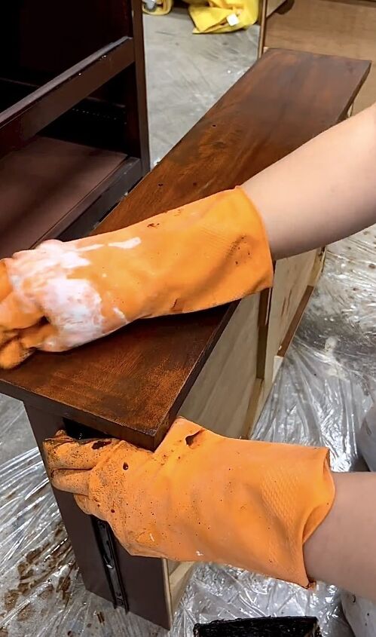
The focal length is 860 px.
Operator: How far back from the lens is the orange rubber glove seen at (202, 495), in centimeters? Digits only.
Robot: 79.1
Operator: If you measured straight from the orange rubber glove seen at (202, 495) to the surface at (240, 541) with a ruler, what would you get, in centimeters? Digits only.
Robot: 5.4
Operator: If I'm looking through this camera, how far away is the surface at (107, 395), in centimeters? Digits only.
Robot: 82.1
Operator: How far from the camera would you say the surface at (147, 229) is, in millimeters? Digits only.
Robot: 878
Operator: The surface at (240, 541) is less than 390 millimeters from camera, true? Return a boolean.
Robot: False
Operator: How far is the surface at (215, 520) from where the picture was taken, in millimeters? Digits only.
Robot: 786
